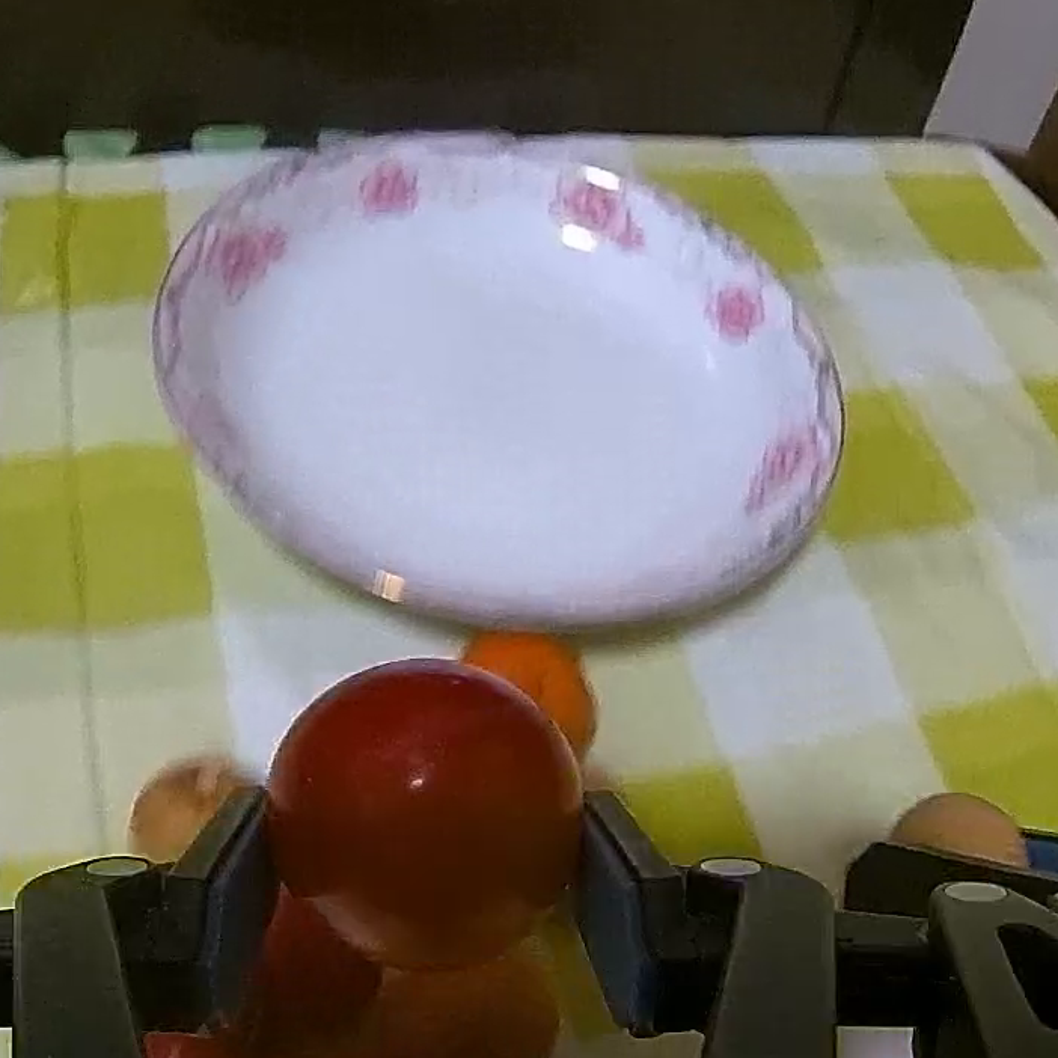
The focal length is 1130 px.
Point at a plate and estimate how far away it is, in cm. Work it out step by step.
Location: (489, 379)
Endpoints: (160, 293), (832, 476)
Size in pixels = √((832 - 160)² + (476 - 293)²) = 696 px
True size ≈ 17.5 cm
Depth = focal length · true size / size in pixels = 1130 · 17.5 / 696 = 28.4 cm
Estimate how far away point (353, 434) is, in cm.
29.0
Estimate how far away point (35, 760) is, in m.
0.229
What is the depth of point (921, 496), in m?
0.313
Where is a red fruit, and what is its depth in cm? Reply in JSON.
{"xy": [421, 793], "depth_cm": 12.4}
